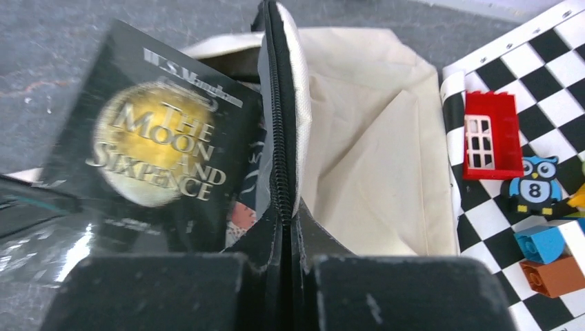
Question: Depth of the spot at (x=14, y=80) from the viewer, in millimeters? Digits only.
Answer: 489

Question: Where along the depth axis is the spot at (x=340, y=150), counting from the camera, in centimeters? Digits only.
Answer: 32.5

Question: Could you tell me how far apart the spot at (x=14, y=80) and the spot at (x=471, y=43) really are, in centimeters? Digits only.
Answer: 70.2

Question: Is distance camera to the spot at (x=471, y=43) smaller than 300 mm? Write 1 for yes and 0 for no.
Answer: 0

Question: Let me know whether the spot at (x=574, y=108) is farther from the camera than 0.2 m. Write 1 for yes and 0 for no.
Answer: 1

